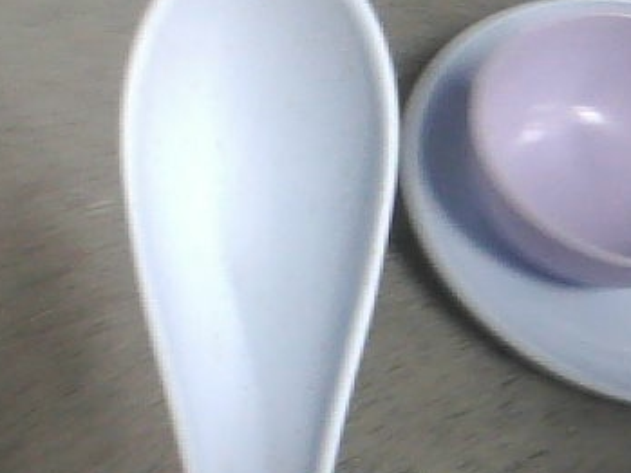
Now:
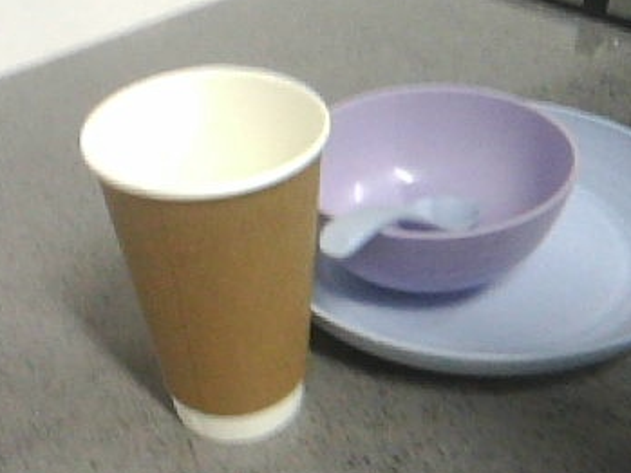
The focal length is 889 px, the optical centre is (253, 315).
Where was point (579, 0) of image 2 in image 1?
out of view
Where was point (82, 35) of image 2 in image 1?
out of view
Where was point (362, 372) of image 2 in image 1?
[487, 355]
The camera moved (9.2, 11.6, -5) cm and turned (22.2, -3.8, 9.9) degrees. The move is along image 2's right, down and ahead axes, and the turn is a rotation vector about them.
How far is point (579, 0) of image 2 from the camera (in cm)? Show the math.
In image 1: out of view, so can't triangulate
Depth ~ 69.5 cm
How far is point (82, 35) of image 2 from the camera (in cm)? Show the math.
In image 1: out of view, so can't triangulate
Depth ~ 71.0 cm
